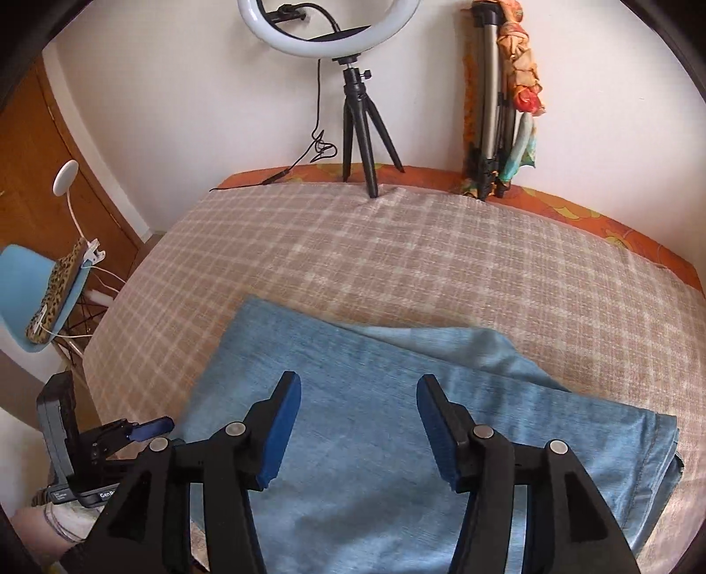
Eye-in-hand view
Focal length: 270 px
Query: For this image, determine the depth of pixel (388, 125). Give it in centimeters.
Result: 39.1
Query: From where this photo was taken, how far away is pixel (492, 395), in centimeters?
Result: 18.3
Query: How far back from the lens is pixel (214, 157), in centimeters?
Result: 63.5
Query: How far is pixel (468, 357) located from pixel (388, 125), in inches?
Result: 15.7
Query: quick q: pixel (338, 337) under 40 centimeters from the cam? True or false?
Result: True
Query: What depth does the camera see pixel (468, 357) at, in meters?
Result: 0.213
